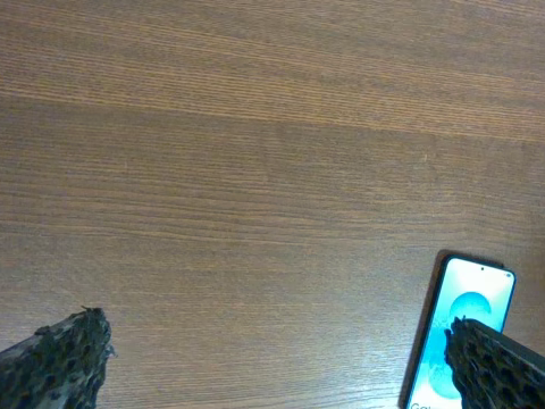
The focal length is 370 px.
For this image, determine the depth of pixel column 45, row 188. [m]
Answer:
about 0.292 m
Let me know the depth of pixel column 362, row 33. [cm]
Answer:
about 32.3 cm
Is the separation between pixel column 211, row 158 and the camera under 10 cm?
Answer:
nope
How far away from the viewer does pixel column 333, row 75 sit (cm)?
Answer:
about 32.1 cm
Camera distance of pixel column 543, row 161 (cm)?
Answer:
about 35.4 cm
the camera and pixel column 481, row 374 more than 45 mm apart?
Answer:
yep
